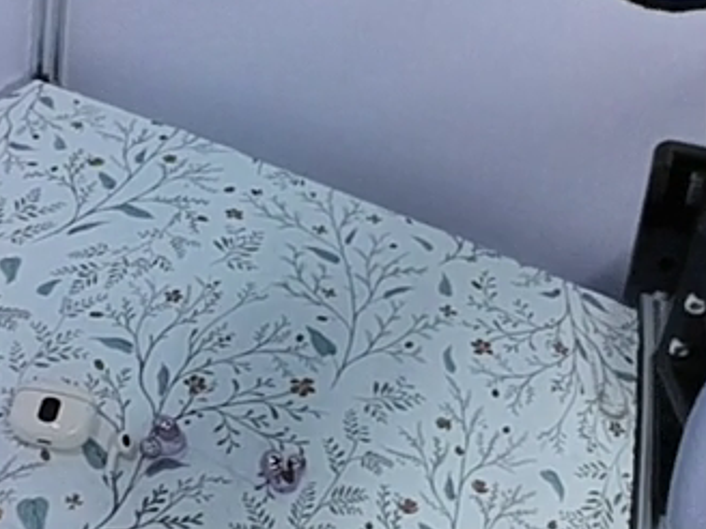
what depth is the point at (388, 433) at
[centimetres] 49.9
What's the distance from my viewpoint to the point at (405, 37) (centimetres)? 67.9
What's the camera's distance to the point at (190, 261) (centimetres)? 59.3
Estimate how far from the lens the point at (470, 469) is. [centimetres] 48.8
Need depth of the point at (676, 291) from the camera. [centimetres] 20.5
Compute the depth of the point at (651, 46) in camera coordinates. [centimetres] 60.3
